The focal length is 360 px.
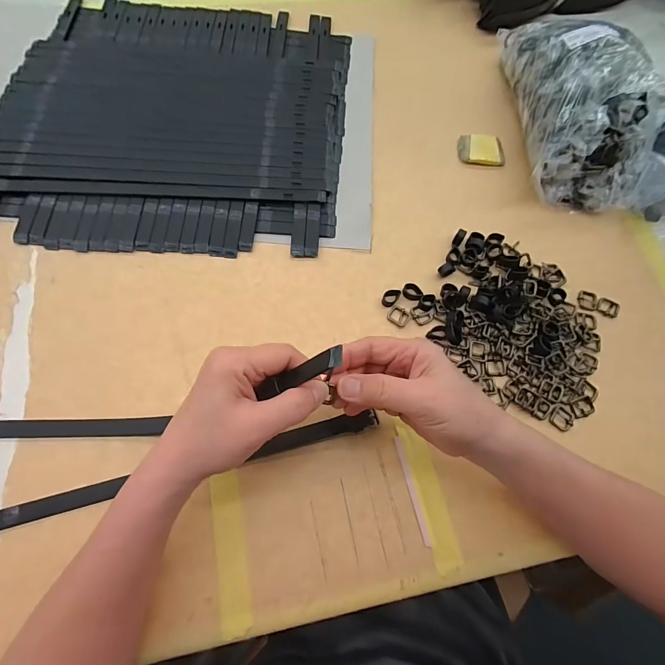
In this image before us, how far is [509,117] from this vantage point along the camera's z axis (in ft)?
1.629

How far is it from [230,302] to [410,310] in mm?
193

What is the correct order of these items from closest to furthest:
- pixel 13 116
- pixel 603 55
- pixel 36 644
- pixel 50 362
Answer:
pixel 36 644
pixel 50 362
pixel 603 55
pixel 13 116

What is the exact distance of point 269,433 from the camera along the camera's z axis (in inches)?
9.20

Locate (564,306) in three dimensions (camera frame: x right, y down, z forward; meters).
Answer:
(0.258, -0.028, 0.403)

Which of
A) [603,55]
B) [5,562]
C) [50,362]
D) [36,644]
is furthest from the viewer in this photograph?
[603,55]

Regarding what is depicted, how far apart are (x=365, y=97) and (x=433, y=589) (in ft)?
1.909

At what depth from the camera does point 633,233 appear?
45.4 cm

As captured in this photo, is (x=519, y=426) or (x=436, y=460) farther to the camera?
(x=436, y=460)

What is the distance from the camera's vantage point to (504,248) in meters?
0.426

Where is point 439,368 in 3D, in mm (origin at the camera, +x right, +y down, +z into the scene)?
(79, 27, 267)

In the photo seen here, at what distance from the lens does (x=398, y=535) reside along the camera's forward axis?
31.1cm

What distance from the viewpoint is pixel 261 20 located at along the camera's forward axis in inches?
21.38

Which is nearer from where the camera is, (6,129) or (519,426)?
(519,426)

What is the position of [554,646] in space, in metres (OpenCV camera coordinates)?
(0.393, 0.558, 0.644)

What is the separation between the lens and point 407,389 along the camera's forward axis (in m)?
0.255

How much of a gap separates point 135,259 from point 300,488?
29.5 cm

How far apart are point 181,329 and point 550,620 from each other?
2.672 feet

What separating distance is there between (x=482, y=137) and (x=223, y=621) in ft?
1.958

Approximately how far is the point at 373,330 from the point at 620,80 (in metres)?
0.376

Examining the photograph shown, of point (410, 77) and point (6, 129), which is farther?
point (410, 77)

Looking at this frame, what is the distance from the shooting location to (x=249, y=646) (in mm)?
400

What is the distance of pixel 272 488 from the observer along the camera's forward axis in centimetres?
31.8
